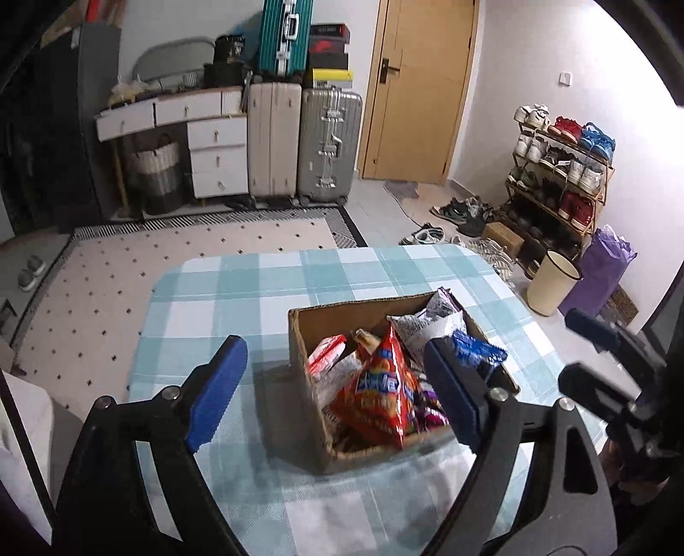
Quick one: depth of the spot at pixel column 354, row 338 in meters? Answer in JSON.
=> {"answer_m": 0.29}
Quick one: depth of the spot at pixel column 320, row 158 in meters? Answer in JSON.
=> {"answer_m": 1.44}
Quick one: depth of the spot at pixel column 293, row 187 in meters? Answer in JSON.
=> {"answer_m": 1.53}
